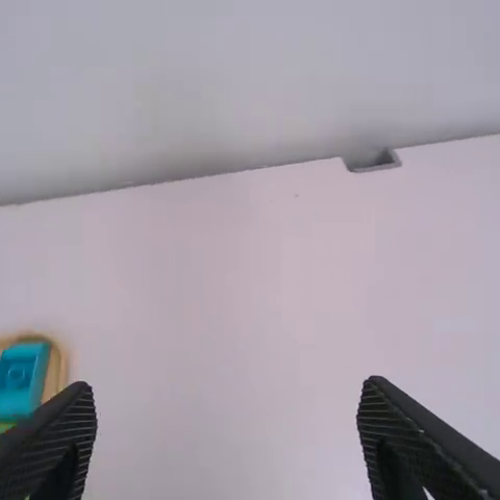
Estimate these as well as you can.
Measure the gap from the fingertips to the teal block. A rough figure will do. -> Close to 28cm.
